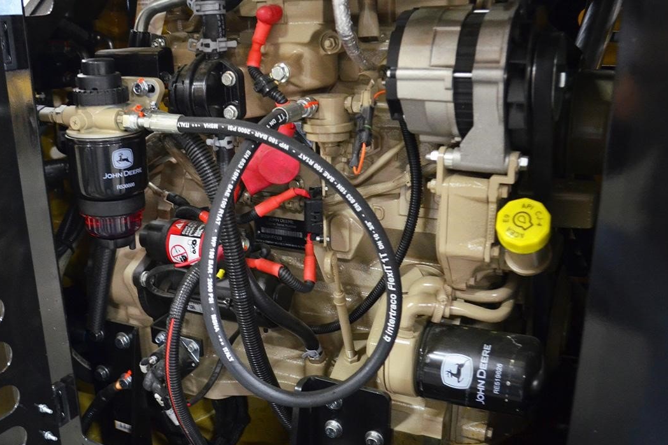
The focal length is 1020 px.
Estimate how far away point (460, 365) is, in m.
1.182
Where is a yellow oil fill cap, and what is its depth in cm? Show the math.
Position in the image: (523, 226)
Endpoints: (495, 228), (551, 221)
Apparent size = √((551 - 495)² + (228 - 221)²) = 56 px
True size ≈ 6.1 cm
Depth = focal length · true size / apparent size = 1020 · 6.1 / 56 = 111.1 cm
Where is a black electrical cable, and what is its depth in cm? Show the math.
Position in the image: (237, 256)
Endpoints: (195, 137), (284, 426)
Apparent size = √((284 - 195)² + (426 - 137)²) = 302 px
True size ≈ 37.1 cm
Depth = focal length · true size / apparent size = 1020 · 37.1 / 302 = 125.3 cm
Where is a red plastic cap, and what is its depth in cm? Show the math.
Position in the image: (270, 166)
Endpoints: (248, 192), (295, 125)
Apparent size = √((295 - 248)² + (192 - 125)²) = 82 px
True size ≈ 10.2 cm
Depth = focal length · true size / apparent size = 1020 · 10.2 / 82 = 126.9 cm
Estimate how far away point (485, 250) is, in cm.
114.7
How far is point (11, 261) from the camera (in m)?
1.183
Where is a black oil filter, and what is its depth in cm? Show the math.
Position in the image: (479, 368)
Endpoints: (417, 358), (542, 377)
Apparent size = √((542 - 417)² + (377 - 358)²) = 126 px
True size ≈ 14.5 cm
Depth = focal length · true size / apparent size = 1020 · 14.5 / 126 = 117.4 cm
